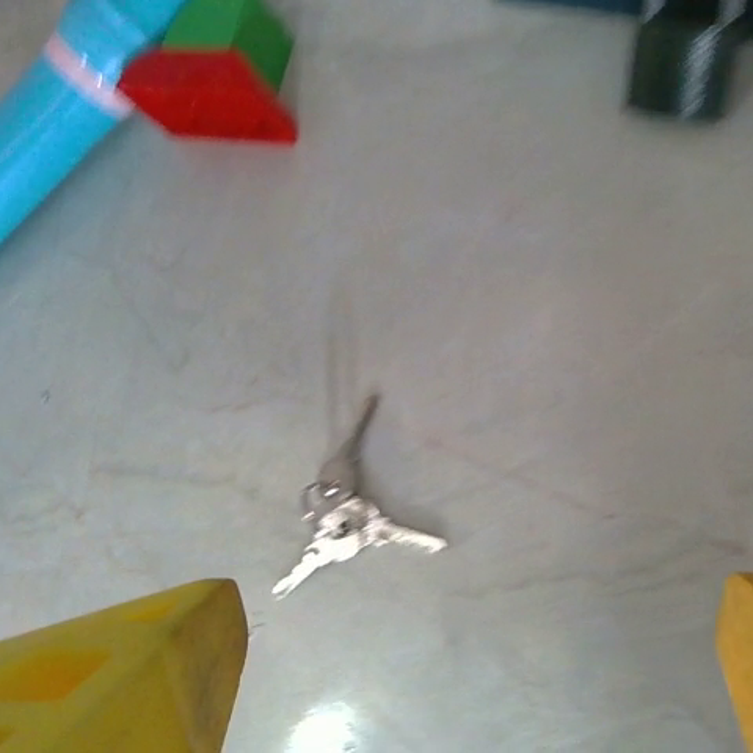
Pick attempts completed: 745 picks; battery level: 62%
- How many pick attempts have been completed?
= 745 picks
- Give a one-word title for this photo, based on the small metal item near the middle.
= Keys
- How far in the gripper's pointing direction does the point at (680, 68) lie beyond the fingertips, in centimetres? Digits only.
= 14
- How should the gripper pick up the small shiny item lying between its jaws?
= Lower the jaws close to the floor and close them gently around the middle of the bunch, where the pieces join.
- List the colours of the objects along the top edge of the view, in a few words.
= Blue, green, red and black
